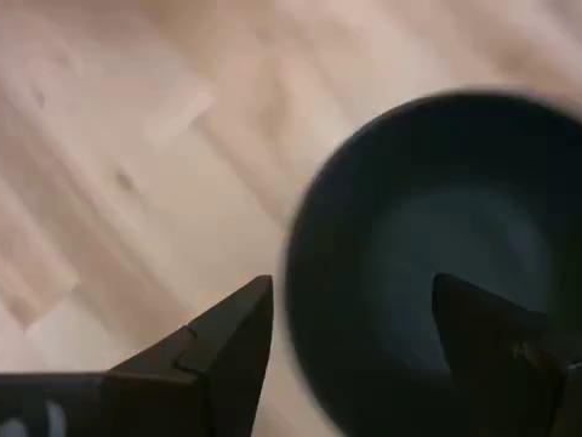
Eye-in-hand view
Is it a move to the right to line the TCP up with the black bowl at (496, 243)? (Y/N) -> Y
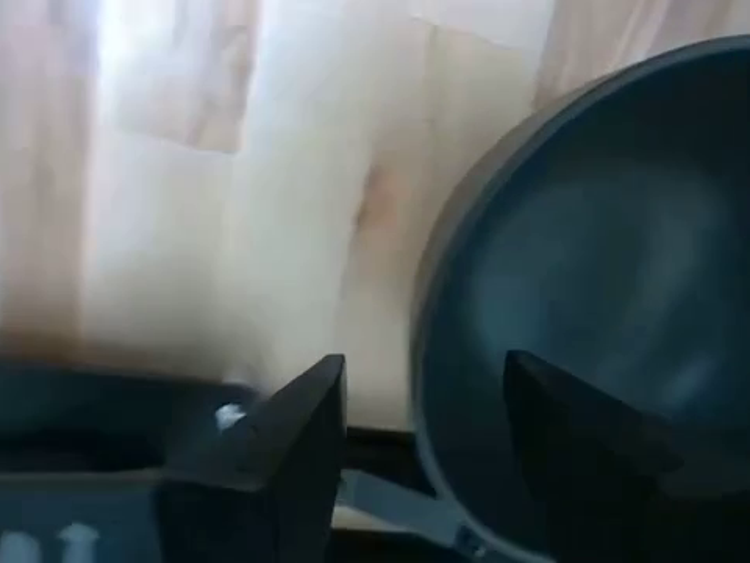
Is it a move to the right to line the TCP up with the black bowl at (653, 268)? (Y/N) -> Y
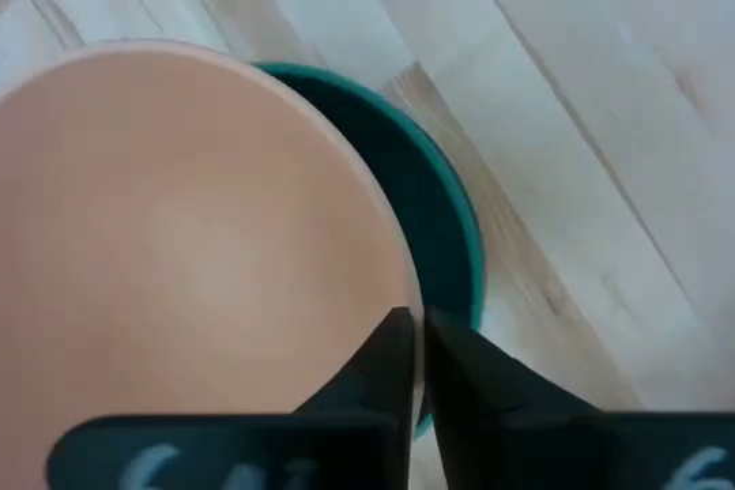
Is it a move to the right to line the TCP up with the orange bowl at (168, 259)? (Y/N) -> N
